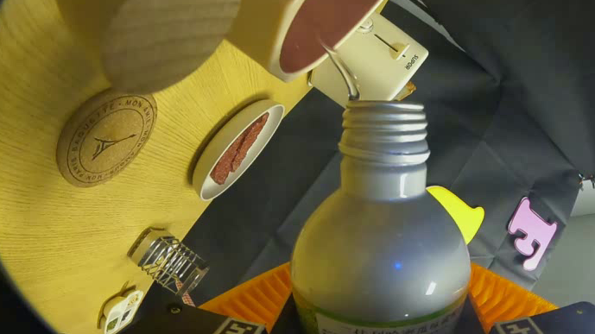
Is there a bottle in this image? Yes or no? Yes.
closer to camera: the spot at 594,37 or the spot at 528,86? The spot at 594,37.
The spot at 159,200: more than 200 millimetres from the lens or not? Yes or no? Yes.
